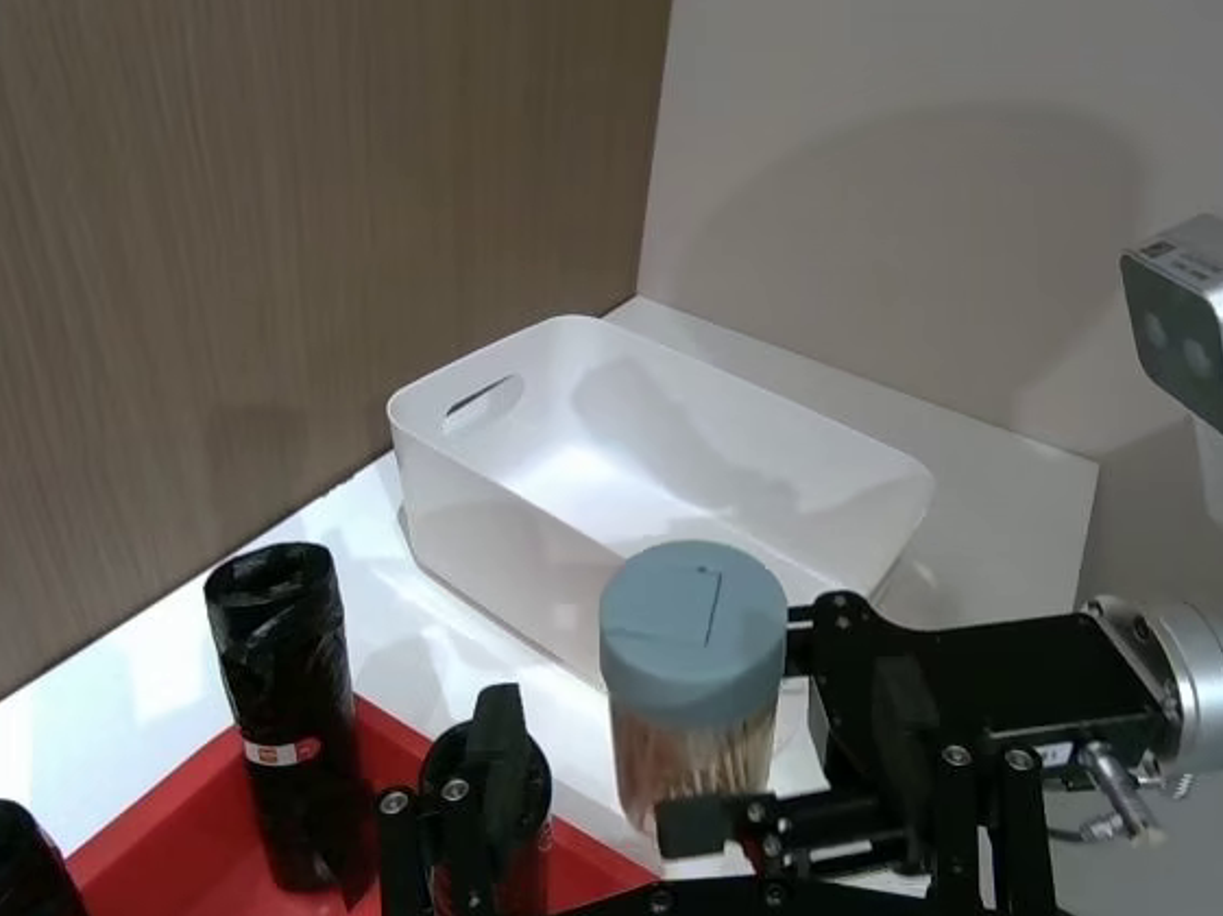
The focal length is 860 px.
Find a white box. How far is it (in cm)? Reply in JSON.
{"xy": [576, 446], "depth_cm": 66.9}
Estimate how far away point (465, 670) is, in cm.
49.7
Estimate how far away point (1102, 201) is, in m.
0.664
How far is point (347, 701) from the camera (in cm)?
35.5
